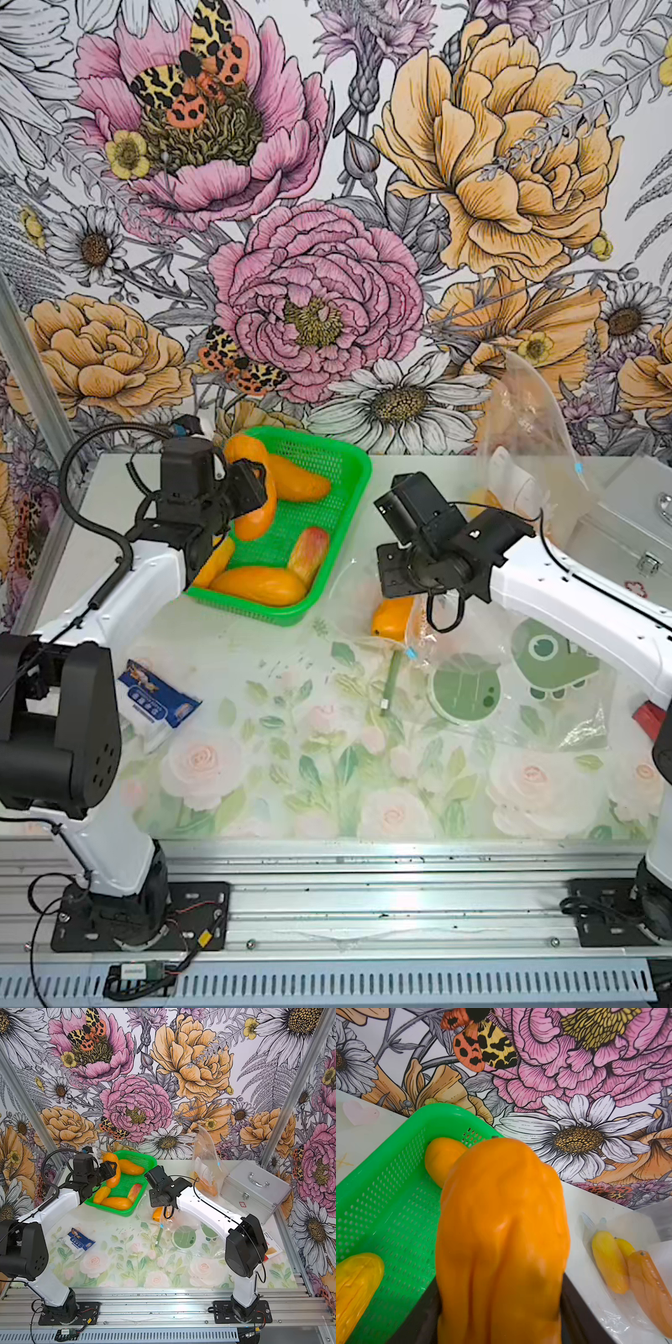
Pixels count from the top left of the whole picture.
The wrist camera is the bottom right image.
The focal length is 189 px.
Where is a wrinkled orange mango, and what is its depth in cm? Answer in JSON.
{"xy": [500, 1240], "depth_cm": 6.7}
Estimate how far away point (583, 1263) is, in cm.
42.8
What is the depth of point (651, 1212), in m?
0.37
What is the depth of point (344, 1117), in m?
0.30
